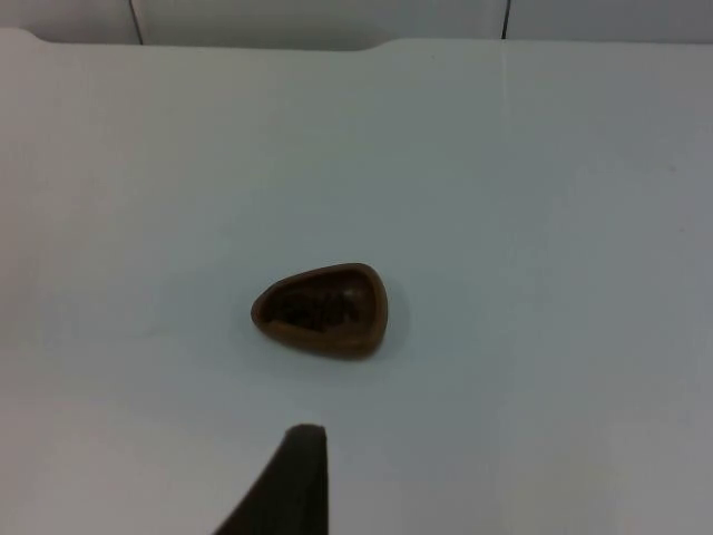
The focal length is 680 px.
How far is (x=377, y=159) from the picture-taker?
0.606 meters

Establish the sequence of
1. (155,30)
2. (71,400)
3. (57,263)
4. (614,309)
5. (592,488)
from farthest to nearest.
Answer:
1. (155,30)
2. (57,263)
3. (614,309)
4. (71,400)
5. (592,488)

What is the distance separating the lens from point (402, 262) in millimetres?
525

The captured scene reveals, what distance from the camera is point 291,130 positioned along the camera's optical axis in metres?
0.636

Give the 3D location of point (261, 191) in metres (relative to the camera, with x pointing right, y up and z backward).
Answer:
(-0.080, 0.082, -0.582)

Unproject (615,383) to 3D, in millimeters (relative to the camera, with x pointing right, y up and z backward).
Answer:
(171, -64, -450)

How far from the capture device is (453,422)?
0.434 metres

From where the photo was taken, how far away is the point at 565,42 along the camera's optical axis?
0.724m

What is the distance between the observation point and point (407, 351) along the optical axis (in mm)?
470

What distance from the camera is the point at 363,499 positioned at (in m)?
0.402

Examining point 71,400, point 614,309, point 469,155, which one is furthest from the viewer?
point 469,155

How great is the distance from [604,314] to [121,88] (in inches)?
19.86

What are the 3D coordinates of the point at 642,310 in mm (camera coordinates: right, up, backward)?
(205, -17, -489)

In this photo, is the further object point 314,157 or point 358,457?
point 314,157

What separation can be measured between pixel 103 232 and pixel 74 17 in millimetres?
329

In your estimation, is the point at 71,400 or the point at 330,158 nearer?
the point at 71,400

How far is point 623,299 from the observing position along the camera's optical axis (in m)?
0.496

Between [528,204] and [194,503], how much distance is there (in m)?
0.348

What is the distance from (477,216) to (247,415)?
24.9cm

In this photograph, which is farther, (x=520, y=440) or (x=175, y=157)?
(x=175, y=157)

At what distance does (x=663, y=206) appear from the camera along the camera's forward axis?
559 mm

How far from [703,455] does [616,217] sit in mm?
208

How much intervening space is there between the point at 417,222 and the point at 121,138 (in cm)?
28.9
